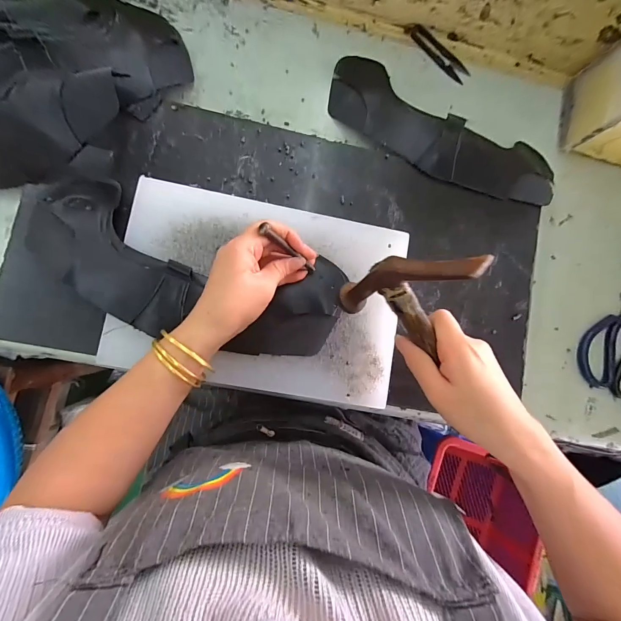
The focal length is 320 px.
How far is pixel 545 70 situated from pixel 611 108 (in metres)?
0.134

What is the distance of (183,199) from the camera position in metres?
0.333

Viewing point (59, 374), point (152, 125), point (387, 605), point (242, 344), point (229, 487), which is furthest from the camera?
point (59, 374)

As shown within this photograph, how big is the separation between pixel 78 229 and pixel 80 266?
0.040 metres

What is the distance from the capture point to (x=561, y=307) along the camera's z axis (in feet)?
1.421

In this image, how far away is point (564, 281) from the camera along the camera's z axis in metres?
0.436

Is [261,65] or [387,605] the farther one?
[261,65]

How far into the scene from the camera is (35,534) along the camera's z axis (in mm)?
210

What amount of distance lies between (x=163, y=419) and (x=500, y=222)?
1.452ft

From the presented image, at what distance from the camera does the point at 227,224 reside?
336 mm

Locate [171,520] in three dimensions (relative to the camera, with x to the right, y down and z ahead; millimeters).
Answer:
(-83, 125, 190)

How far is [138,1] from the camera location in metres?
0.411

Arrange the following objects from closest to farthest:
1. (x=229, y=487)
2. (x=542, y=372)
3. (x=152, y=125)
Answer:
(x=229, y=487)
(x=152, y=125)
(x=542, y=372)

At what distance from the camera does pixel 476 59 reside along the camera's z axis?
18.20 inches

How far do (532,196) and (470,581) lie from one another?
0.427 meters

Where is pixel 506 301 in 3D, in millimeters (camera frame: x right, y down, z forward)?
(243, -11, 393)

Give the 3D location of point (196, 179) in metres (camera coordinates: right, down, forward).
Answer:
(-0.130, -0.150, 0.362)

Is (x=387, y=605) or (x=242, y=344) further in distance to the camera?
(x=242, y=344)

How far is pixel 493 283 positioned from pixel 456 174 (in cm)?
14.2

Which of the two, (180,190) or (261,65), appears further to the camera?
(261,65)

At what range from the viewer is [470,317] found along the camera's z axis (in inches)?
15.16

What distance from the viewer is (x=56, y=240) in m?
0.313

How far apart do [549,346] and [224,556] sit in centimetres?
45.3
